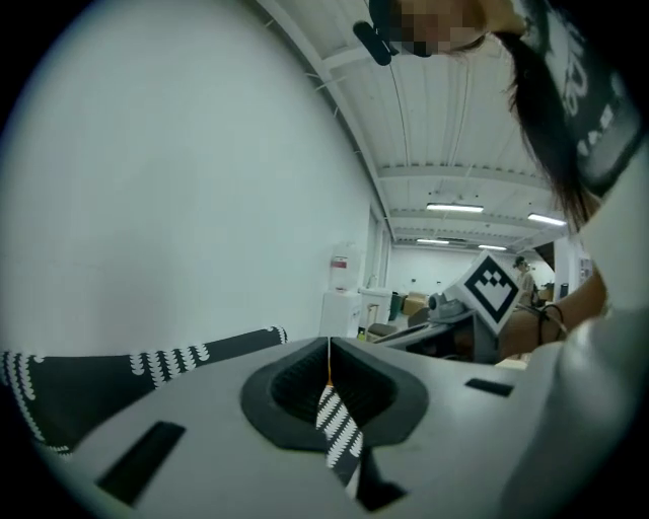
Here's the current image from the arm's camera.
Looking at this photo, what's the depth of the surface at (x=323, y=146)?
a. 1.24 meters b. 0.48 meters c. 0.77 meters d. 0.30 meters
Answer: a.
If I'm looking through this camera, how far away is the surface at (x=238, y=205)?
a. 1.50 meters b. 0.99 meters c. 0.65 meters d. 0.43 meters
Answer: c.
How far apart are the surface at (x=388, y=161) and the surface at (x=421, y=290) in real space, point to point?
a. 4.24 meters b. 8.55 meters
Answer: a.
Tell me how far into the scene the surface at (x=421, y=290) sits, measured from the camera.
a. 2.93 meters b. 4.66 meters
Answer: b.
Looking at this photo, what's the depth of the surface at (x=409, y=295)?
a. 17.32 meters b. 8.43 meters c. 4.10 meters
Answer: c.
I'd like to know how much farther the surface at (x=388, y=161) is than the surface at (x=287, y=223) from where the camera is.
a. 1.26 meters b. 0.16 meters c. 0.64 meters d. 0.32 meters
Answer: a.
